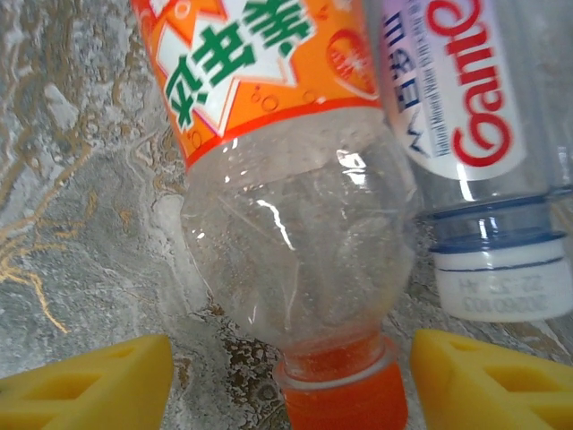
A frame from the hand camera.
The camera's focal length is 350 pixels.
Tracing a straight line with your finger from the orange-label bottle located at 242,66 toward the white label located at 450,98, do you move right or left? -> right
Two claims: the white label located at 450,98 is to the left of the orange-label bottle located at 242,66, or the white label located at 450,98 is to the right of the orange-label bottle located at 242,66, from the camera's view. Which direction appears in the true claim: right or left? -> right
